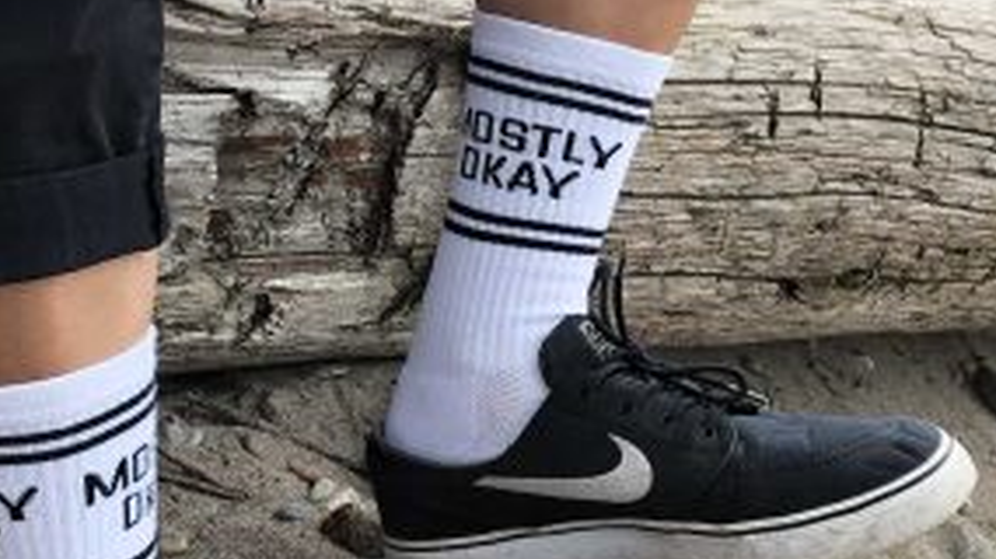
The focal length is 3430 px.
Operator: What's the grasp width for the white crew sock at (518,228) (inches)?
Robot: Probably around 2.8 inches.
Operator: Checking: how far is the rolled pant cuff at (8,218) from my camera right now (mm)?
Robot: About 1333 millimetres.
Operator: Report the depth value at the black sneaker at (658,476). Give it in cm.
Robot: Looks like 159.3 centimetres.
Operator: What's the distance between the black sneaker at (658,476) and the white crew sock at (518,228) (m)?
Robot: Around 0.132 metres, point to point.
